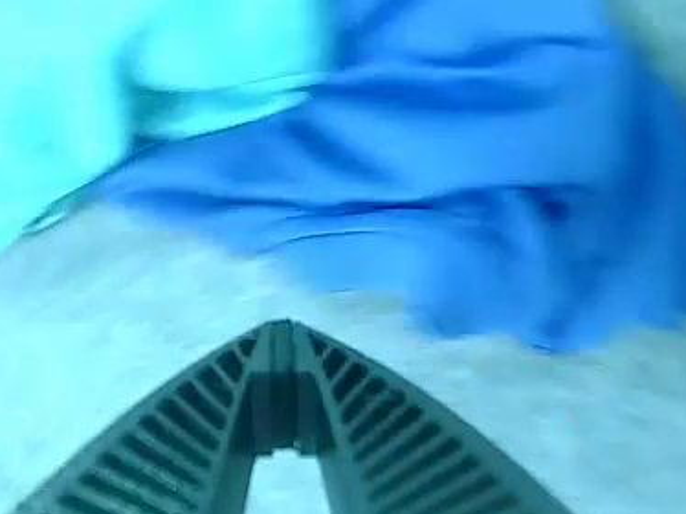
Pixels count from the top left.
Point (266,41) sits 22.1 cm from the camera.
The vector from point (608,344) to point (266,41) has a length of 13.8 cm.
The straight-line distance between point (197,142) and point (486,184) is 9.8 cm.
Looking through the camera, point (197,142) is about 26.6 cm away.
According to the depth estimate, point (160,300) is 28.6 cm from the camera.
